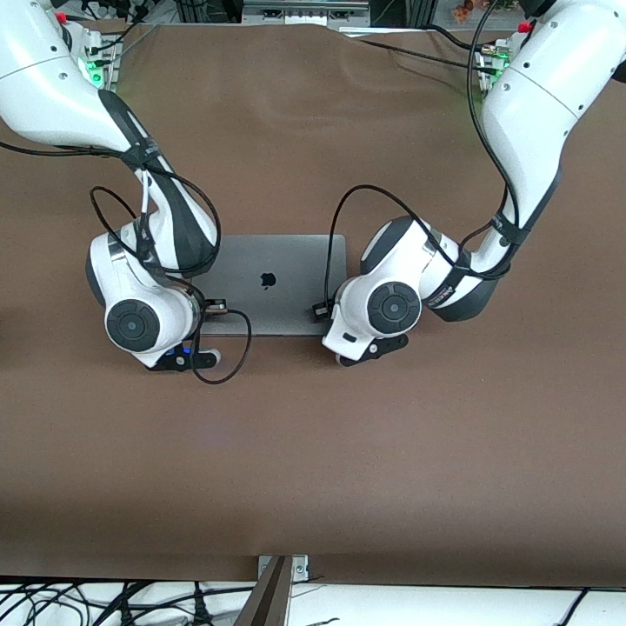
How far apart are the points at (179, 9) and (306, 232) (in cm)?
139.4
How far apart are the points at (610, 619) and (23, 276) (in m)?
1.229
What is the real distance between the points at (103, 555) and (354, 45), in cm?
115.3
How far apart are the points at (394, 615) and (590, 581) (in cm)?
33.8
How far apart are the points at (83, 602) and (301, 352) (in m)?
0.565
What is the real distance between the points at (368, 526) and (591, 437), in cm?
44.0
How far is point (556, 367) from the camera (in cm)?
107.1
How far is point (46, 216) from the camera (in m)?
1.174
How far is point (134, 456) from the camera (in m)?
1.017
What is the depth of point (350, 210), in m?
1.175
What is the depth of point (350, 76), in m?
1.252
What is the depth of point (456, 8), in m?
2.156
